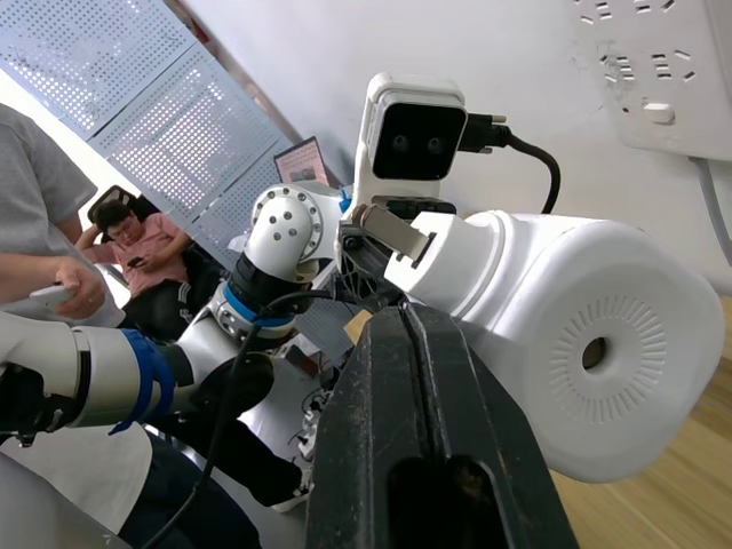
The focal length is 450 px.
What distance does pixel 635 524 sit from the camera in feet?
1.033

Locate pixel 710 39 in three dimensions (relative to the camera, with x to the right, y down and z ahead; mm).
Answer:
(164, -110, 209)

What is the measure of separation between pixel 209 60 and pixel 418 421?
1.442 m

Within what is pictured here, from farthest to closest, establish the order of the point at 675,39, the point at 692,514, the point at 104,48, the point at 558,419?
the point at 104,48 > the point at 692,514 > the point at 675,39 > the point at 558,419

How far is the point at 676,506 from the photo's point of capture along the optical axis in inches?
12.13

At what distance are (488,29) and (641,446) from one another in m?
0.387

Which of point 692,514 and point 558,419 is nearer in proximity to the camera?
point 558,419

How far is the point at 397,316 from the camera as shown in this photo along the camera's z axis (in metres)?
0.087

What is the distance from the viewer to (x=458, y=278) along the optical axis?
105 mm

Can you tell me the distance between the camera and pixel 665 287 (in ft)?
0.321

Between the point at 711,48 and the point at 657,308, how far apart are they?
18.9 centimetres

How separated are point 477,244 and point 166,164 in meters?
1.436

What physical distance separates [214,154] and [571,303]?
1.439 meters

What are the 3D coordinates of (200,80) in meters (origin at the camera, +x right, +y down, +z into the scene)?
(-0.482, -0.555, 1.291)

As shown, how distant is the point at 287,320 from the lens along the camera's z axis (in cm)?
34.8

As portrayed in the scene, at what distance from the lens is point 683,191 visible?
0.340 metres

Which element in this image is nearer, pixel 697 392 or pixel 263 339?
pixel 697 392

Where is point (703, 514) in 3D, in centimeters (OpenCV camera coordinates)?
(22.7, 16.4, 29.6)

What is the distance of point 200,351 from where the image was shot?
1.110 ft

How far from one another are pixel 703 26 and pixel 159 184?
141.9cm

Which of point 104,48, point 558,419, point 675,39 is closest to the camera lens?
point 558,419

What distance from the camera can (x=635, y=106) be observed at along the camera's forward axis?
276 millimetres
